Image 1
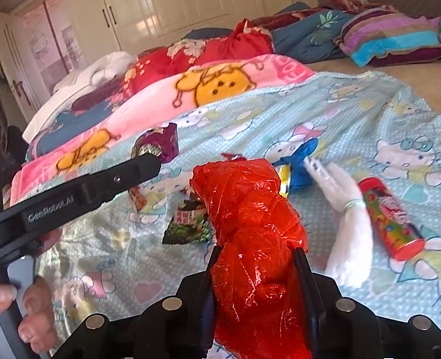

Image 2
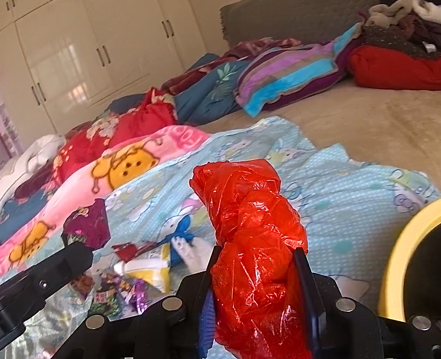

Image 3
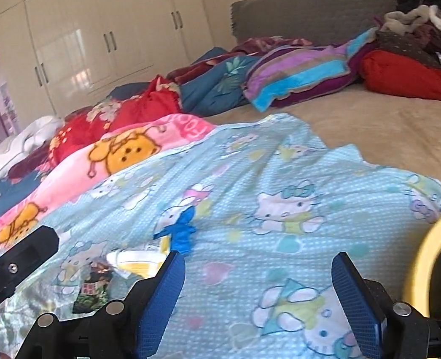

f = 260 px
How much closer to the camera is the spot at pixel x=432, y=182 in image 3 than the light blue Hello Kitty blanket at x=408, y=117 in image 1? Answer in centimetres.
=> 5.3 centimeters
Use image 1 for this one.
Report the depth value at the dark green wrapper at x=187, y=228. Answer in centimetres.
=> 28.7 centimeters
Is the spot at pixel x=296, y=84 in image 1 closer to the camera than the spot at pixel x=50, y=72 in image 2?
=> Yes
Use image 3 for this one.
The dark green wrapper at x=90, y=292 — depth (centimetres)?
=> 29.4 centimeters
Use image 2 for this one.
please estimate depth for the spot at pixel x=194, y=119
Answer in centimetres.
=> 96.2 centimeters
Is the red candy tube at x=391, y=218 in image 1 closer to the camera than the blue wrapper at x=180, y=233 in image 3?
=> Yes
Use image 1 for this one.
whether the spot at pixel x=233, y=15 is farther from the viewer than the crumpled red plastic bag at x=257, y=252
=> Yes
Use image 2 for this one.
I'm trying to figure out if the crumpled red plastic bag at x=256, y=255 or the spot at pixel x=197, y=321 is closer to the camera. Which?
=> The spot at pixel x=197, y=321
